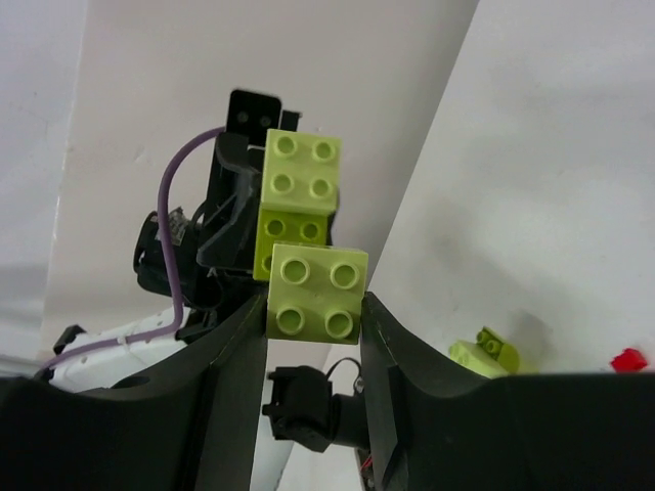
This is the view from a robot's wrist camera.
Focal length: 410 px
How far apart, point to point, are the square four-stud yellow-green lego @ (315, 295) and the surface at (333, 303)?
6 millimetres
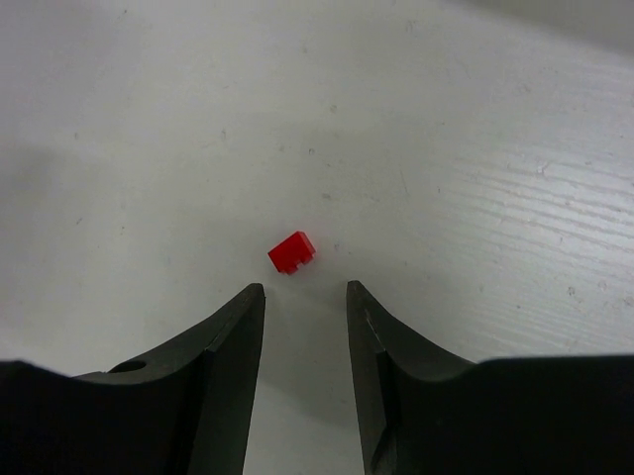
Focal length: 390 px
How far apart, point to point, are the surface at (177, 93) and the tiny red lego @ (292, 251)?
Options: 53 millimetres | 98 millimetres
98 millimetres
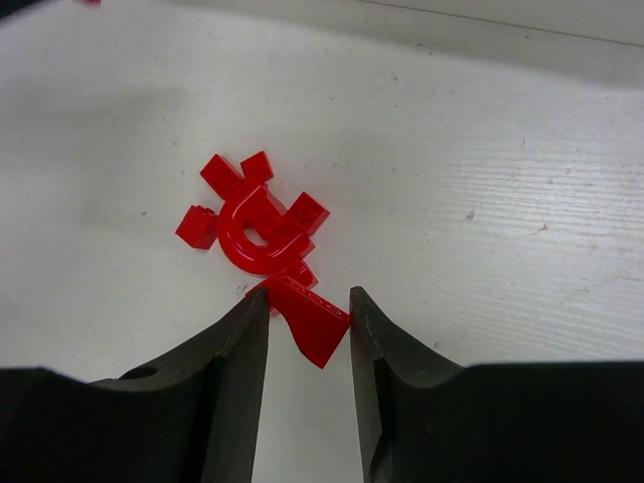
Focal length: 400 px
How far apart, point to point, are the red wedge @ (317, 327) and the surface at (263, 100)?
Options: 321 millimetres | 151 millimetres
151 millimetres
